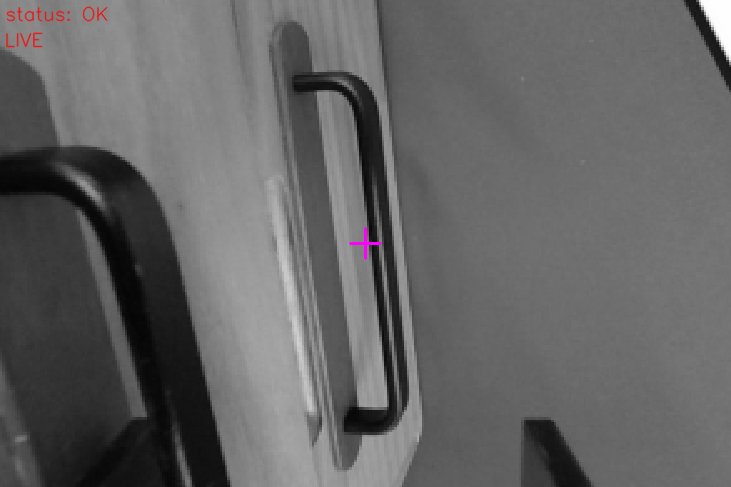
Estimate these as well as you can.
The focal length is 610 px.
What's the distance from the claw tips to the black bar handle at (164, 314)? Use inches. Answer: 2.4 inches
